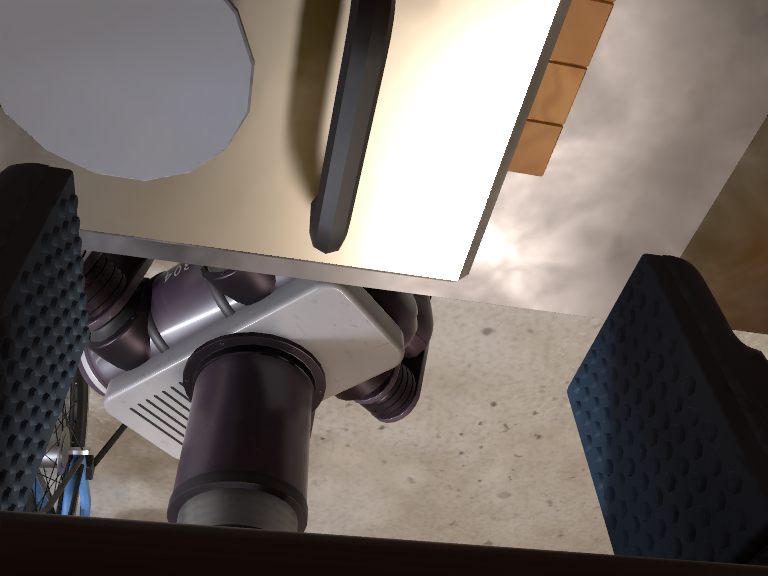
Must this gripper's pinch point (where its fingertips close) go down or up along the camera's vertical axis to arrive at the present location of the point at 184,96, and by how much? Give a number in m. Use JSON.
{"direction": "up", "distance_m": 0.052}

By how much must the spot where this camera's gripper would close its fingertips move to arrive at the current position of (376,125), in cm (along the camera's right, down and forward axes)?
(0.3, -4.7, 7.0)

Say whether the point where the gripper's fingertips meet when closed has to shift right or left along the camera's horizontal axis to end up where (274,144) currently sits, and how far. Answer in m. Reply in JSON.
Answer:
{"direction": "left", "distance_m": 0.026}

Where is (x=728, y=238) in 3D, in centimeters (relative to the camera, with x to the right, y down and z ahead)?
(23.0, -3.3, 48.2)

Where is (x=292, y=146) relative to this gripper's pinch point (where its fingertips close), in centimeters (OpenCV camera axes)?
(-2.1, -4.2, 7.4)

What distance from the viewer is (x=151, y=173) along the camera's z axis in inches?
8.10

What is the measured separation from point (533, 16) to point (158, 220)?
123 millimetres

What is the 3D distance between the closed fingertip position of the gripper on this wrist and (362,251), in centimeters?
10.1

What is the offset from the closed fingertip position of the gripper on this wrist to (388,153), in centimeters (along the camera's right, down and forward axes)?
(0.6, -4.0, 7.7)

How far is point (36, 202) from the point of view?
0.339 feet

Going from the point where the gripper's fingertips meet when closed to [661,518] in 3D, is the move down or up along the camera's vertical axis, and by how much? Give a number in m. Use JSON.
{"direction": "down", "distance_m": 0.034}

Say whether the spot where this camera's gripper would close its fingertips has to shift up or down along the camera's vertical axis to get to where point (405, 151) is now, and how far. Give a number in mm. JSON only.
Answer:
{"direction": "up", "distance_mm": 41}

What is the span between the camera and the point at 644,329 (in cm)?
12.2

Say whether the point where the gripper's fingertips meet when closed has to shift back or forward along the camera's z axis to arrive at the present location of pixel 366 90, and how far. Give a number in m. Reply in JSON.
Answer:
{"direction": "forward", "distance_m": 0.035}

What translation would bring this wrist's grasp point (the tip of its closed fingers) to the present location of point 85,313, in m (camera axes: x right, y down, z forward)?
(-0.048, 0.003, -0.003)

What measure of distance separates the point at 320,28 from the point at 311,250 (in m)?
0.072

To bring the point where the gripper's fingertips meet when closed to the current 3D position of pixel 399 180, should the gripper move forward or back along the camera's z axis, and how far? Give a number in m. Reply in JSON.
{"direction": "forward", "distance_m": 0.083}

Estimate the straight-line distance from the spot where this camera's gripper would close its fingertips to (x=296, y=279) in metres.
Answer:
0.813

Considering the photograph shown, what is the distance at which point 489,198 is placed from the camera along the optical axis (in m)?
0.221

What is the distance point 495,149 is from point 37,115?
0.126 metres
